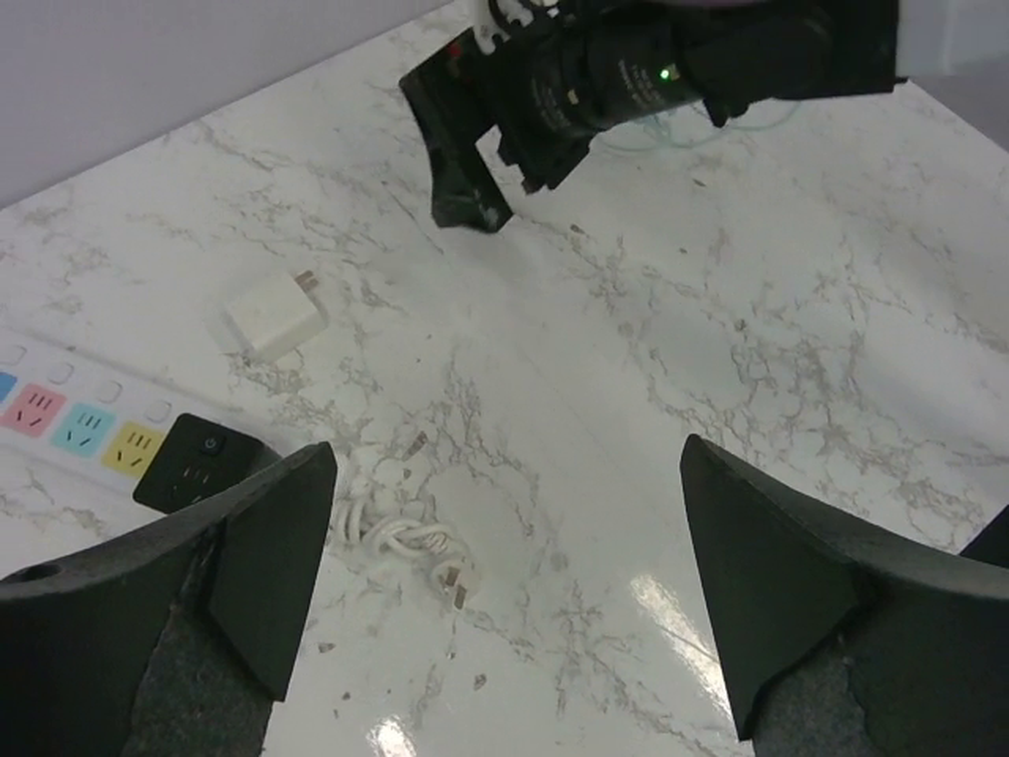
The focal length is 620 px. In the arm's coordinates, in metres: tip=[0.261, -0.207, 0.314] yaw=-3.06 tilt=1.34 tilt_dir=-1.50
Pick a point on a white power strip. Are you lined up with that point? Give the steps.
White power strip: at (79, 413)
Going straight down, the gripper lands at: (508, 604)
Offset right in the image ≈ -0.306 m
Offset up in the image ≈ 0.125 m
Image right, in the arm's axes = (cos(yaw), sin(yaw)) = (cos(-3.06), sin(-3.06)) = (-0.997, -0.082)
Image up, in the arm's axes = (-sin(yaw), cos(yaw)) = (0.082, -0.997)
Move = offset right × image right + offset up × image up = -0.306 × (-0.997, -0.082) + 0.125 × (0.082, -0.997) = (0.315, -0.100) m
New position = tip + move = (0.261, -0.207) + (0.315, -0.100) = (0.576, -0.307) m
Distance to move = √(0.315² + (-0.100)²) = 0.330 m
Lined up (within 0.02 m)? 0.330 ≥ 0.02, so no
